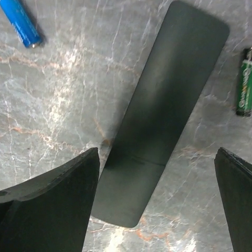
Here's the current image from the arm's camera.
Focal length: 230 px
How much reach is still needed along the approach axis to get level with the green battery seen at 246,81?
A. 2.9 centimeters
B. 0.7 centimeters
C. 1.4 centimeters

A

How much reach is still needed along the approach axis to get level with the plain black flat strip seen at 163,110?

1.5 centimeters

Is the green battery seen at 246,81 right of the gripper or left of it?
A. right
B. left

A

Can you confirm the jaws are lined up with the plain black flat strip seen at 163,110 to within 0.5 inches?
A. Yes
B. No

B

